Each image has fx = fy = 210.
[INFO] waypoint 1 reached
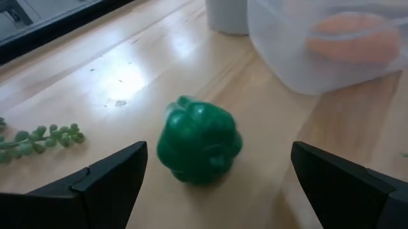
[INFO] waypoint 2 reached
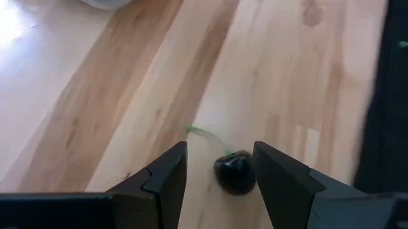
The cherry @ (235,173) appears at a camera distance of 12 centimeters.
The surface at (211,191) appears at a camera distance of 13 centimeters.
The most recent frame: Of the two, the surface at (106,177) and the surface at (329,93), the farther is the surface at (329,93).
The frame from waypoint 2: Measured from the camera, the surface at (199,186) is 13 centimeters away.
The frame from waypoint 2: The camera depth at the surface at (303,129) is 15 centimeters.
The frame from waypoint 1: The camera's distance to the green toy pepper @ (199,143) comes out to 10 centimeters.
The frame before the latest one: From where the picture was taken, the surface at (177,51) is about 23 centimeters away.
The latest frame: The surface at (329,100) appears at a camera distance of 16 centimeters.
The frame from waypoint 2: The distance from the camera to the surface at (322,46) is 18 centimeters.
